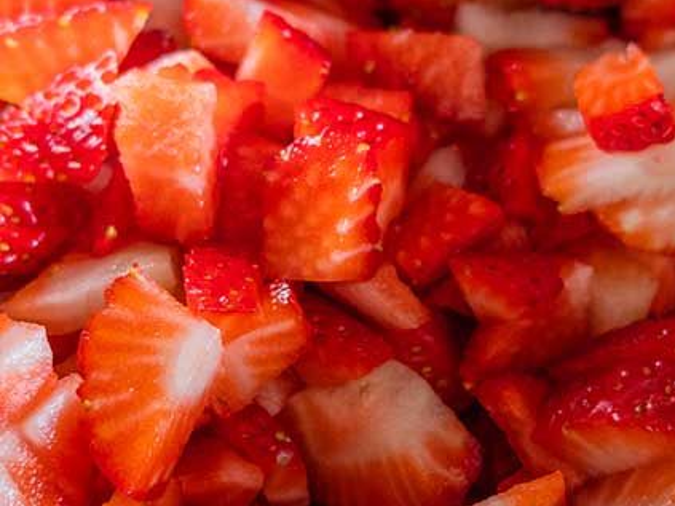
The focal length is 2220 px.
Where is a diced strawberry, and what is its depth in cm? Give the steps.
Pixel: (144, 382)
Endpoints: (136, 495), (152, 281)
Size in the image = √((152 - 136)² + (495 - 281)²) = 215 px
Actual size ≈ 1.8 cm
Distance = focal length · actual size / size in the image = 2220 · 1.8 / 215 = 18.6 cm
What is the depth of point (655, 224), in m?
0.203
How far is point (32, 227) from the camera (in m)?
0.199
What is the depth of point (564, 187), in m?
0.203
